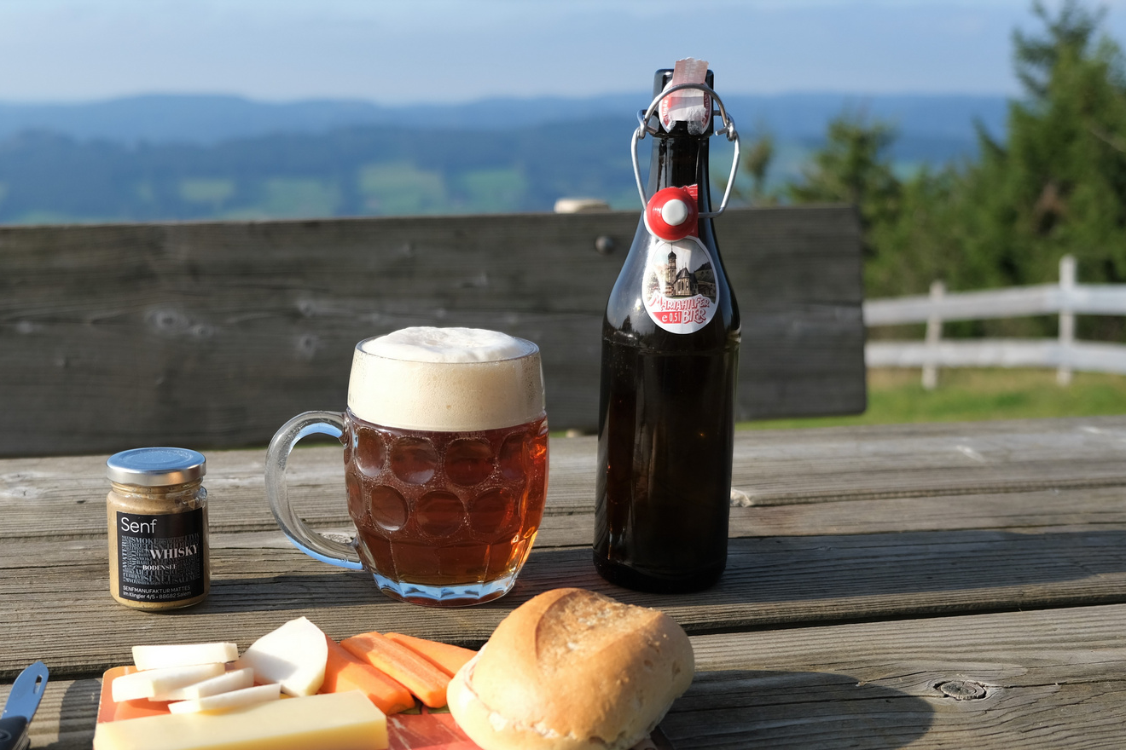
Query: Distance from camera to the brown glass bottle at pixel (x=667, y=400): does it exceed 24 inches?
Result: yep
Query: The bread roll at pixel (x=571, y=680) is how far from the camera? In inches, please. A rough figure will do. Just the number.
Result: 26
Query: Quick one: depth of the pale cheese slice at pixel (x=239, y=738)? In inches, please. A rough figure will do. Just the number.
Result: 26
Query: For this image, is the spot at pixel (x=213, y=742) less than 61 inches away from the camera?
Result: yep
Query: Quick one: depth of the dimpled glass mug at pixel (x=432, y=464)? In inches, please. A rough figure will do. Just the number.
Result: 33
Query: From the camera, how far is the spot at pixel (x=757, y=739)? In inches, please. A rough figure will do. Just the number.
Result: 28
Query: So how far away from us is the spot at pixel (x=490, y=457) in this picture? In inches, please. A rough figure will do. Just the number.
Result: 33
